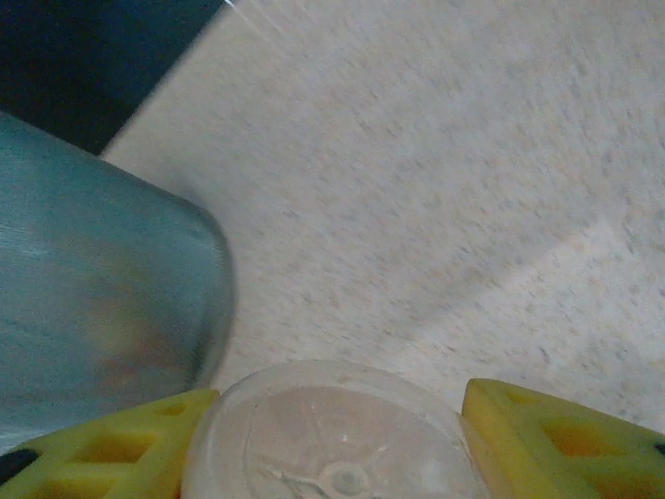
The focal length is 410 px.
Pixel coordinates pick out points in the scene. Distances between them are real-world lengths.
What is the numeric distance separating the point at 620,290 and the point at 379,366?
0.434 ft

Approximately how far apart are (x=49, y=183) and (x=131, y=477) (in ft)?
0.756

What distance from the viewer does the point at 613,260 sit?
19.4 cm

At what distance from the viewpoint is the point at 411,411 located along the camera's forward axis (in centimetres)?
8.9

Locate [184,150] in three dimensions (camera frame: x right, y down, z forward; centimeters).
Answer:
(-15.4, -10.6, 41.7)

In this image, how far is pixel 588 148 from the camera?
0.693 ft

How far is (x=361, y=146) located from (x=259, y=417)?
0.243 m

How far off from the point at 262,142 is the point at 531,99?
0.213 m

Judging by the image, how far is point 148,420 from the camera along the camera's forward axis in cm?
7.2

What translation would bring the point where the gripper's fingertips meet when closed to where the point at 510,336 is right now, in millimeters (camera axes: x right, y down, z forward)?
(91, 9, 118)

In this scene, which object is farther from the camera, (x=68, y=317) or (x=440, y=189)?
(x=440, y=189)

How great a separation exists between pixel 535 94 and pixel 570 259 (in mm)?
99

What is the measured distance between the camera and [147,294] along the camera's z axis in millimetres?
261

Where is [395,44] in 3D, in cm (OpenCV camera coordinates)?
(4.5, -15.4, 29.7)

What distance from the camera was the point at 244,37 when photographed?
1.328 feet

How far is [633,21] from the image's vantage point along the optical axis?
0.701ft

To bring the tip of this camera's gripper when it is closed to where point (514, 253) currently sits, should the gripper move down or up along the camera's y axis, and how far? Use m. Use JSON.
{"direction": "up", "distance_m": 0.035}

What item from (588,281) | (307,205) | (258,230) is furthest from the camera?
(258,230)

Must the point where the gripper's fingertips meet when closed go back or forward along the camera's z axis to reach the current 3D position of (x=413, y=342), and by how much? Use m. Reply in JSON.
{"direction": "forward", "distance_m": 0.146}

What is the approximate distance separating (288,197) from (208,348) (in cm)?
13.1

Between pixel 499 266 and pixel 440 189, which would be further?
pixel 440 189

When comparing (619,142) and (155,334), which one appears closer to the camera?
(619,142)

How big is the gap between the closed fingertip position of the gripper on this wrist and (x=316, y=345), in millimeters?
185

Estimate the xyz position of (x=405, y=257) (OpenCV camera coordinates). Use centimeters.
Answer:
(4.5, 0.2, 25.4)

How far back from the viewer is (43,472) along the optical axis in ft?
0.188

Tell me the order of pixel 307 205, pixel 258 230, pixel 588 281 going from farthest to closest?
pixel 258 230 → pixel 307 205 → pixel 588 281

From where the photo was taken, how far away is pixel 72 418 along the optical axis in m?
0.239
